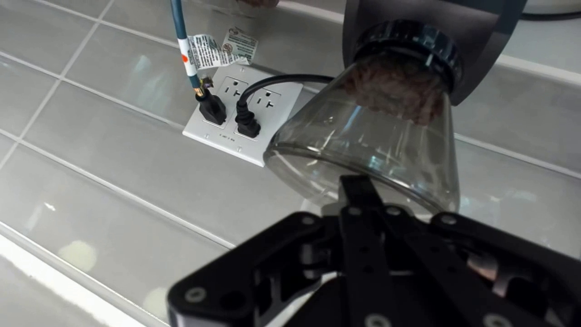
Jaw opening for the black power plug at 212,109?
2.7 cm.
